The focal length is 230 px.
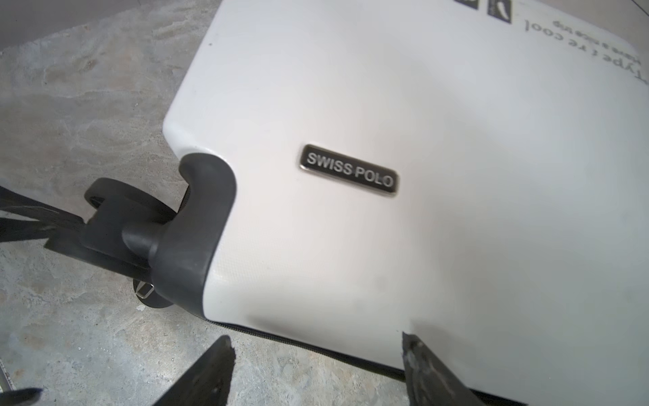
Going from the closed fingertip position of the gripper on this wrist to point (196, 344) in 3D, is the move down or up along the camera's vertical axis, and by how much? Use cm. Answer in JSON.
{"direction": "down", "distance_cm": 8.8}

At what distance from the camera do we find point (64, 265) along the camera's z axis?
27.3cm

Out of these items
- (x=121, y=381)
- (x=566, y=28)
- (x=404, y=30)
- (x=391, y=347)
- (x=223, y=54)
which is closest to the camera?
(x=391, y=347)

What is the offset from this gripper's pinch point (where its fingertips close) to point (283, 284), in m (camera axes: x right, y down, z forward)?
(-0.013, -0.022, 0.014)

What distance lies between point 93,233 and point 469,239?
197mm

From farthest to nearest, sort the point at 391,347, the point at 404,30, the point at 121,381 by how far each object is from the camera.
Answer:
the point at 121,381, the point at 404,30, the point at 391,347

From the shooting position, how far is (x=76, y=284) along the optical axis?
27.0 centimetres

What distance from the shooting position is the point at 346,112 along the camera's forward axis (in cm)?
13.4

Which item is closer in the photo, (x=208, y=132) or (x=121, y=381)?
(x=208, y=132)

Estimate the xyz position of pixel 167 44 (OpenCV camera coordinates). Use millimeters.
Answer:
(-248, -278, 388)

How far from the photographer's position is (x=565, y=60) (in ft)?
0.561

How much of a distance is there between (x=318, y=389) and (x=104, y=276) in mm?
290

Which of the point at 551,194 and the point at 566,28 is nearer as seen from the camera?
the point at 551,194

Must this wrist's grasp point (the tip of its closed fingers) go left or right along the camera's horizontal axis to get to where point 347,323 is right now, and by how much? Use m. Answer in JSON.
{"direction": "right", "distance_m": 0.019}

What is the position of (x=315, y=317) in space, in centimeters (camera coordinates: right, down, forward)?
(0.1, 4.5, 11.2)

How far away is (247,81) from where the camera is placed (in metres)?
0.132

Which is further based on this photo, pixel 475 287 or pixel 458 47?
pixel 458 47

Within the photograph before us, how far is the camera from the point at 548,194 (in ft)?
0.453

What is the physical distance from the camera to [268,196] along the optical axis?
0.379ft

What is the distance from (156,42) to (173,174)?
23.9 cm

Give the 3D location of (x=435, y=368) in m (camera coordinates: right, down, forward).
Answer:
(0.039, 0.044, 0.072)

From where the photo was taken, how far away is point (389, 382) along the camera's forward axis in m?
0.288

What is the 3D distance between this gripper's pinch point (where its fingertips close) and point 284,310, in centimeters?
2.3

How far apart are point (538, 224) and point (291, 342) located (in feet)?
0.515

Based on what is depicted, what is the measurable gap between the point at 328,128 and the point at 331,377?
0.276 m

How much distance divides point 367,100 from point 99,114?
1.331ft

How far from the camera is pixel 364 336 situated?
11.4 centimetres
